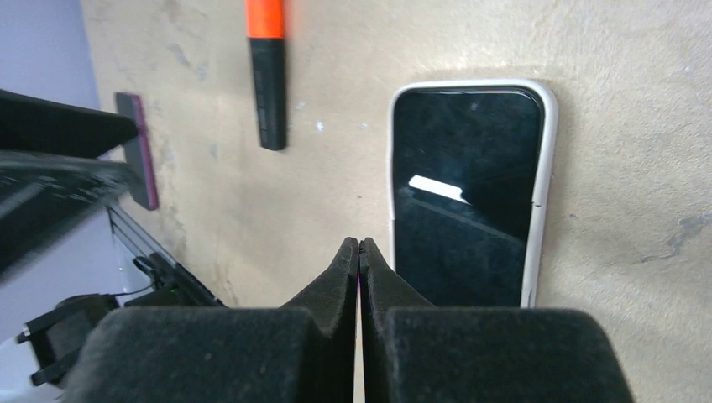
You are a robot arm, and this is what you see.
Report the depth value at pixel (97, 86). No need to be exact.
52 cm
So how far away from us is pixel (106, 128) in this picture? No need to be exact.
24 cm
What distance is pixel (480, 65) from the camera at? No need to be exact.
16 cm
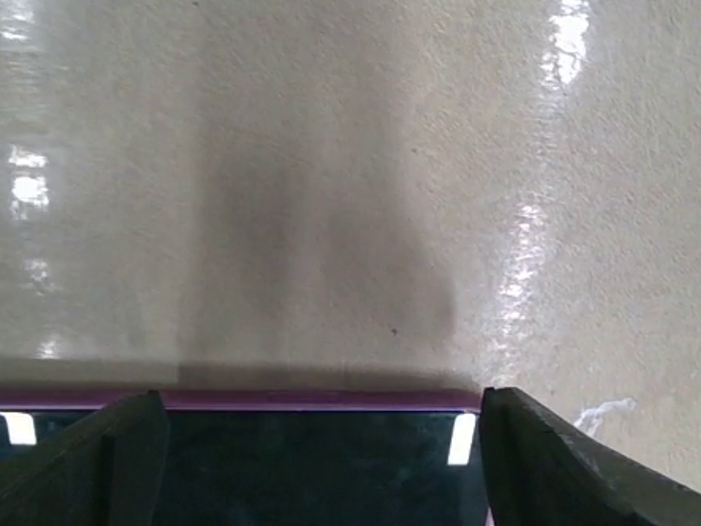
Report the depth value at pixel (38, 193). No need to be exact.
15 cm
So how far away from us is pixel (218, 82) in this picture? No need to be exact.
15 cm
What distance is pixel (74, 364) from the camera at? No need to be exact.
16 cm
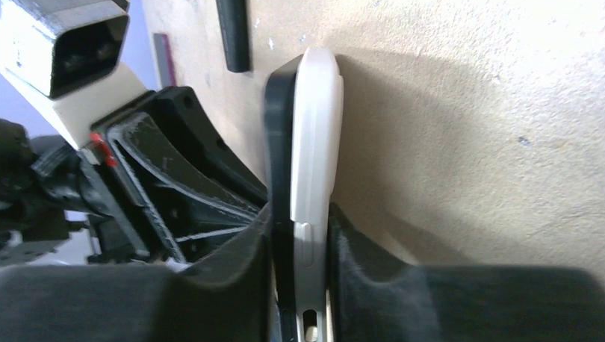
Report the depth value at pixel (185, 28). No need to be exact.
35 cm
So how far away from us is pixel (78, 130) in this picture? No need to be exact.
16 cm
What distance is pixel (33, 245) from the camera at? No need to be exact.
24 cm
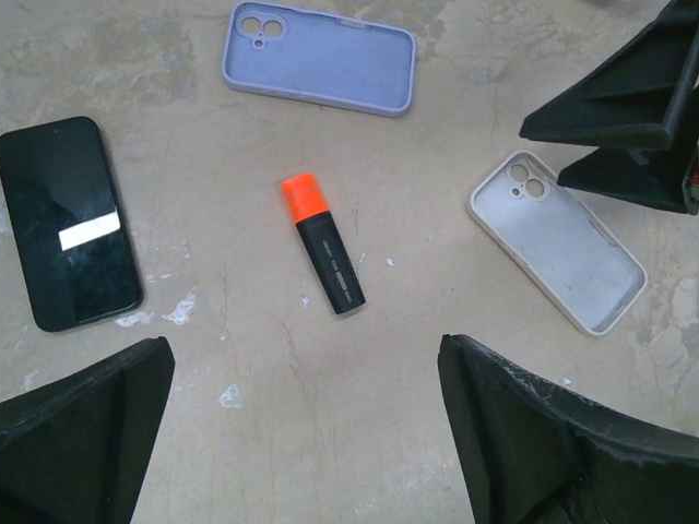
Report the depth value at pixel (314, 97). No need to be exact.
37 cm
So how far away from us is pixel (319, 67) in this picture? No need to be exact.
38 cm
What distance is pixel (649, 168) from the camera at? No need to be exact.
31 cm
